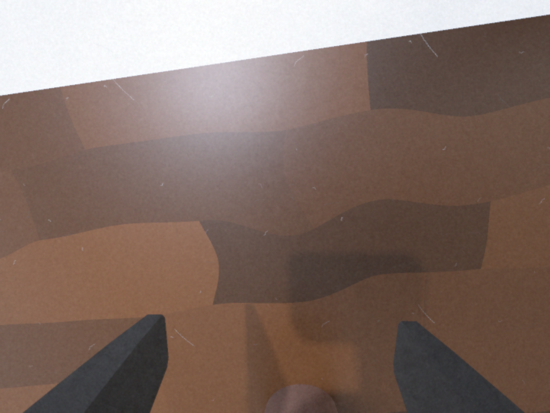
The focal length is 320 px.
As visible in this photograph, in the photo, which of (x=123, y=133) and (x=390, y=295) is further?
(x=390, y=295)

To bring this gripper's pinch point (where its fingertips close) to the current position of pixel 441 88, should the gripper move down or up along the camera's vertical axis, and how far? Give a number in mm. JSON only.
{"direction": "up", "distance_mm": 102}

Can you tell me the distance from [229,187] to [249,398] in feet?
0.503

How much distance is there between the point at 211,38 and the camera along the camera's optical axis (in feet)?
0.536

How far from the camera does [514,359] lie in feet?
0.704

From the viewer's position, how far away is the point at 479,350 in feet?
0.700

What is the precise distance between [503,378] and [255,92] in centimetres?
24.6

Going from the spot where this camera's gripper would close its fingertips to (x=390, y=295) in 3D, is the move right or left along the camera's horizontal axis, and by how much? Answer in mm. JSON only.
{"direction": "right", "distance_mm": 71}

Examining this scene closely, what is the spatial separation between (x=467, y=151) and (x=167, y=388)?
0.245m

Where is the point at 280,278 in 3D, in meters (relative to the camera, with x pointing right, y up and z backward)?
(0.004, -0.044, -0.201)

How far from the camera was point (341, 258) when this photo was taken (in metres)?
0.196

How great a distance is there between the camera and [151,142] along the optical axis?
0.584 feet

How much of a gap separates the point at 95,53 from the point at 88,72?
0.010 meters

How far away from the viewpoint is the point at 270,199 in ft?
0.611

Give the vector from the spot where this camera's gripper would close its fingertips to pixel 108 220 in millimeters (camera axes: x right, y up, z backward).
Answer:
(-100, 33, -92)

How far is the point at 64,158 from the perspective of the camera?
18.2 centimetres

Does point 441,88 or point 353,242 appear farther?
point 353,242

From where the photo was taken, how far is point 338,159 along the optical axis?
0.179 meters

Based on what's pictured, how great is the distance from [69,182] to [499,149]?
0.240 metres

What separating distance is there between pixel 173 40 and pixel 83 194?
100 millimetres

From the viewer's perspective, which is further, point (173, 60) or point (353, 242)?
point (353, 242)

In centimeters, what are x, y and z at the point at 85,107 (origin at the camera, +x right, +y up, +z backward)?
(-10.1, 5.3, -17.3)

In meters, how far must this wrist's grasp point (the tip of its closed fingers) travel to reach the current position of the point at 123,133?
0.140

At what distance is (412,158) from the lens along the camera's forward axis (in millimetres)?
178

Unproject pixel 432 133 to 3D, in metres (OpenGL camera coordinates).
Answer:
(0.084, 0.039, -0.174)
